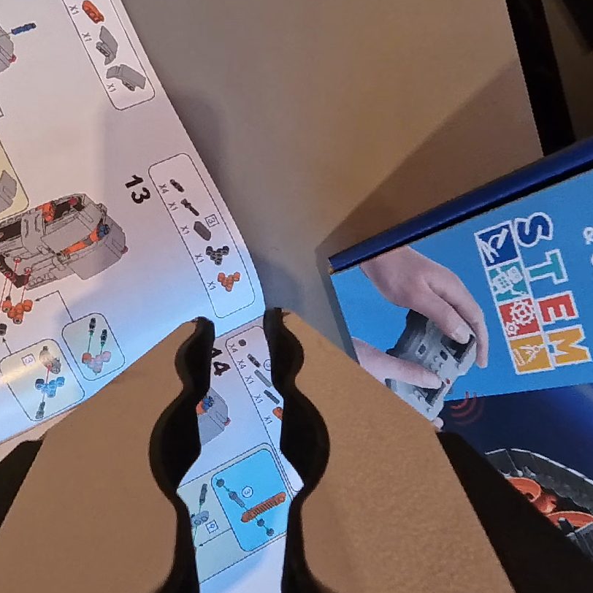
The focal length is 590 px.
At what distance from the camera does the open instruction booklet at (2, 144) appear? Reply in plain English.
It's 0.234 m away.
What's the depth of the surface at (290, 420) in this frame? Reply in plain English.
About 0.108 m from the camera.
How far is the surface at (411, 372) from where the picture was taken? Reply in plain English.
About 0.227 m.
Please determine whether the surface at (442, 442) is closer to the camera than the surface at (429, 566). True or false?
false
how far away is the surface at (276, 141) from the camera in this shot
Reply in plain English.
The camera is 0.273 m from the surface at (276, 141).
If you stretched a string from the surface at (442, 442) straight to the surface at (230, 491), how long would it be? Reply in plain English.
Best guess: 0.165 m.
